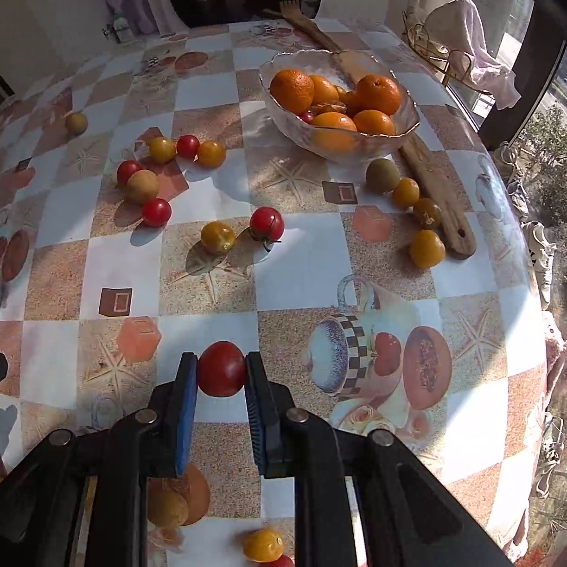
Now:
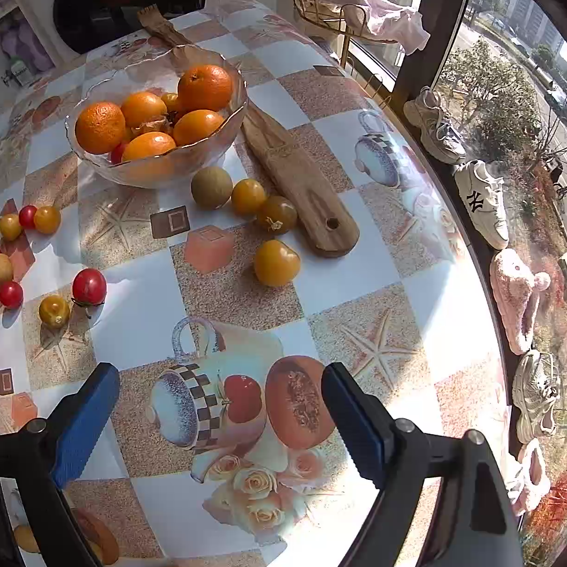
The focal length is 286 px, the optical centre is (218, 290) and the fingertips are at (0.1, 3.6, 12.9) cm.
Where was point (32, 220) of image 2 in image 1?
[196, 149]
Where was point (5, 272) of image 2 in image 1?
[154, 189]
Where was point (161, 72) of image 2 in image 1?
[328, 65]
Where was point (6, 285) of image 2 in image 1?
[154, 201]
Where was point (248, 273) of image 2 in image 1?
[402, 252]
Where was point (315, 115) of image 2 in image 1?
[447, 146]
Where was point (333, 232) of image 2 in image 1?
[461, 240]
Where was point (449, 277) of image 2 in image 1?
[526, 299]
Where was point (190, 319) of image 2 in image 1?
[354, 277]
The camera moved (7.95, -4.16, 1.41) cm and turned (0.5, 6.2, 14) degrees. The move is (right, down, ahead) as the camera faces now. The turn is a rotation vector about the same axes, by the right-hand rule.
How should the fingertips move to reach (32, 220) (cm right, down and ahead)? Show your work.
In image 1: (196, 149)
Lens distortion: too large to triangulate
Depth by eye ≈ 18.4 cm
Right of the camera ≈ -14.5 cm
Down from the camera ≈ -5.4 cm
From the fingertips = (right, down, depth) - fingertips = (-14.5, -5.4, 18.4) - (0.1, 3.6, 12.9) = (-14.6, -9.0, 5.5) cm
Is that point where the fingertips would close? no
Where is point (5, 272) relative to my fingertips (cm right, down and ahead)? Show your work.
In image 1: (154, 189)
Lens distortion: too large to triangulate
Depth by eye ≈ 17.2 cm
Right of the camera ≈ -16.2 cm
Down from the camera ≈ -1.3 cm
From the fingertips = (right, down, depth) - fingertips = (-16.2, -1.3, 17.2) - (0.1, 3.6, 12.9) = (-16.3, -4.9, 4.3) cm
Is that point where the fingertips would close? no
